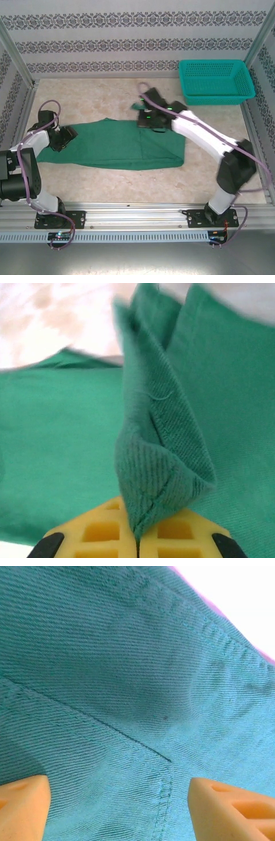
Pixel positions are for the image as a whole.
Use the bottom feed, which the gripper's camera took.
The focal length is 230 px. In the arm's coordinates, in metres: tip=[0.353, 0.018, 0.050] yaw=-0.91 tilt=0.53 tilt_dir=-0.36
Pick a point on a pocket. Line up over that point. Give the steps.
Pocket: pixel (70, 754)
Spot straight below the gripper: (107, 774)
Error right in the image ~ -0.018 m
Error up in the image ~ 0.014 m
Image right, in the arm's axes = (cos(yaw), sin(yaw)) = (cos(-0.91), sin(-0.91)) = (0.614, -0.790)
Image up, in the arm's axes = (-sin(yaw), cos(yaw)) = (0.790, 0.614)
Move = error right * image right + error up * image up = -0.018 * (0.614, -0.790) + 0.014 * (0.790, 0.614) = (0.000, 0.023) m
New position = tip + move = (0.353, 0.018) + (0.000, 0.023) = (0.353, 0.041) m
Length of the move = sqrt(0.000**2 + 0.023**2) = 0.023 m
Lined up already (within 0.02 m)? 0.023 >= 0.02, so no
